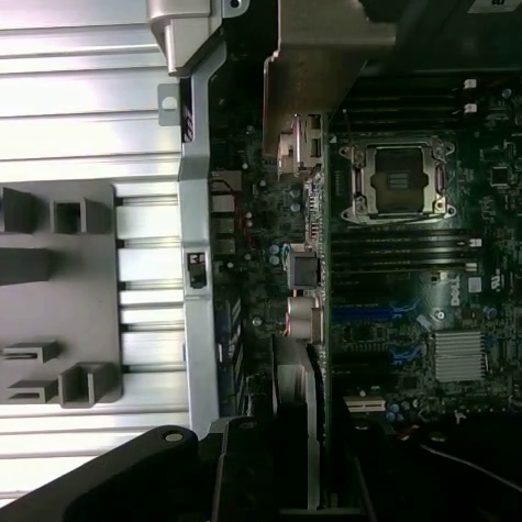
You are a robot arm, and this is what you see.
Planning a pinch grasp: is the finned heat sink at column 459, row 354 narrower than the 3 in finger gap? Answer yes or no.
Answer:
yes
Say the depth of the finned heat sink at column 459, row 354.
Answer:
The camera is 15.2 in from the finned heat sink at column 459, row 354.
